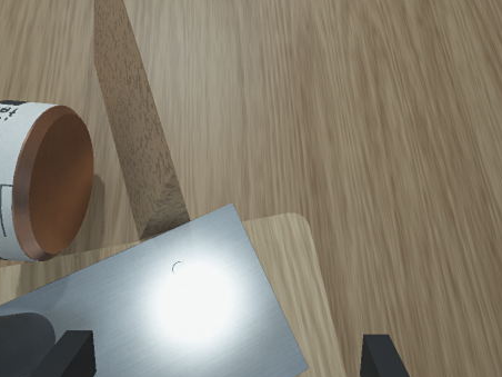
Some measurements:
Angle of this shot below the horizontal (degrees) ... 74
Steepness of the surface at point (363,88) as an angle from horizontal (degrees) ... 0
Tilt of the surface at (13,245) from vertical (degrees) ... 29
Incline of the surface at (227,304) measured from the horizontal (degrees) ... 0
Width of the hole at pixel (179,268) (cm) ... 0.8
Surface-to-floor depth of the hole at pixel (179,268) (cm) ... 0.6
